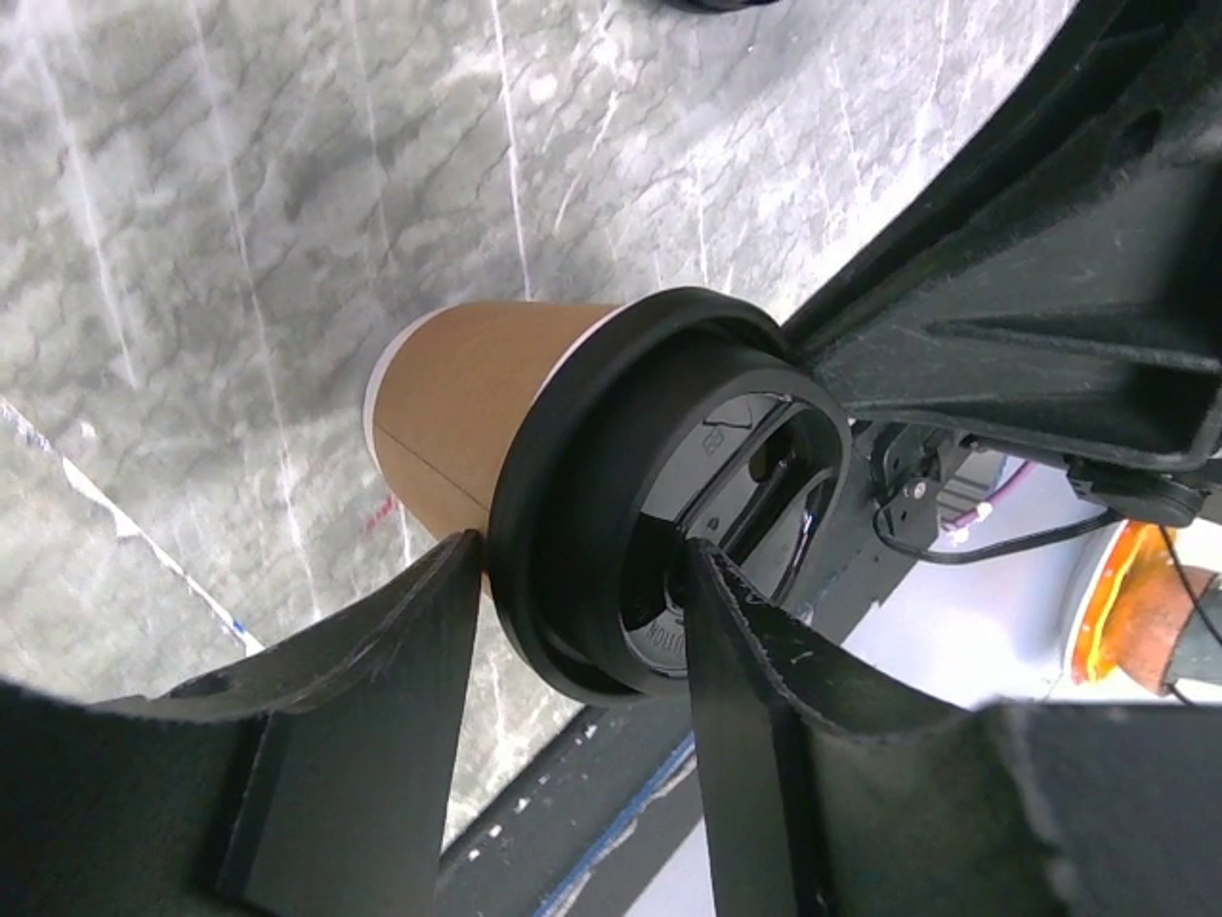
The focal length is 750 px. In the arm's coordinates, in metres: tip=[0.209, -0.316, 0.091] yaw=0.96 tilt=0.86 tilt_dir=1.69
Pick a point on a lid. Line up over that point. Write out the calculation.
Lid: at (659, 480)
Spot straight below the gripper: (578, 552)
Error right in the image: about 0.002 m
Error up in the image: about 0.021 m
Image right, in the arm's axes = (cos(yaw), sin(yaw)) = (cos(0.96), sin(0.96)) = (0.574, 0.819)
Image up, in the arm's axes = (-sin(yaw), cos(yaw)) = (-0.819, 0.574)
Move = error right * image right + error up * image up = 0.002 * (0.574, 0.819) + 0.021 * (-0.819, 0.574) = (-0.016, 0.014) m
New position = tip + move = (0.209, -0.316) + (-0.016, 0.014) = (0.193, -0.302) m
Length of the move = sqrt((-0.016)^2 + 0.014^2) = 0.021 m
Lined up already (within 0.02 m)? 0.021 >= 0.02, so no
